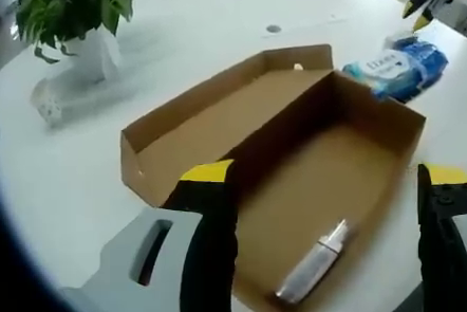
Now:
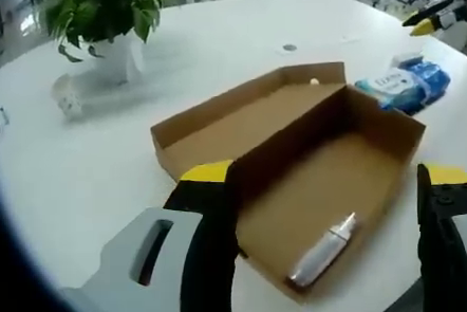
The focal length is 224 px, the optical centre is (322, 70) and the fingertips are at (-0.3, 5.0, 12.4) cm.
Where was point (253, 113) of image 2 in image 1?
[236, 104]
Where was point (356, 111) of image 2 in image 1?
[346, 100]
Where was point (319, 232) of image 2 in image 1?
[308, 240]
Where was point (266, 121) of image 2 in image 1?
[250, 112]
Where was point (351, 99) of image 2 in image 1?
[340, 87]
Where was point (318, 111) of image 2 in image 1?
[304, 100]
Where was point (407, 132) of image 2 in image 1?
[405, 125]
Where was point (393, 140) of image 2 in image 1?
[389, 133]
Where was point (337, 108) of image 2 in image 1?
[325, 96]
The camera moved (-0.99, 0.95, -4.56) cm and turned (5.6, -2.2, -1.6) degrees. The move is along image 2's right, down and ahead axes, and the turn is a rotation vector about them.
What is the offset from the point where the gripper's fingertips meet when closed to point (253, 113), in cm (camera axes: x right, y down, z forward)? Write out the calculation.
Match in image 1: (236, 104)
Lens distortion: too large to triangulate
Depth ≈ 36.3 cm
Right of the camera ≈ -11.7 cm
Down from the camera ≈ 7.3 cm
Offset = (right, down, depth) − fingertips = (-11.7, 7.3, 36.3) − (-0.3, 5.0, 12.4) = (-11.4, 2.3, 23.9) cm
Between the fingers? no
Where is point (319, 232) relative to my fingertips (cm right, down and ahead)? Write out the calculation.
Match in image 1: (308, 240)
Lens distortion: too large to triangulate
Depth ≈ 23.4 cm
Right of the camera ≈ -0.4 cm
Down from the camera ≈ 20.8 cm
Offset = (right, down, depth) − fingertips = (-0.4, 20.8, 23.4) − (-0.3, 5.0, 12.4) = (-0.1, 15.8, 11.0) cm
Between the fingers? no
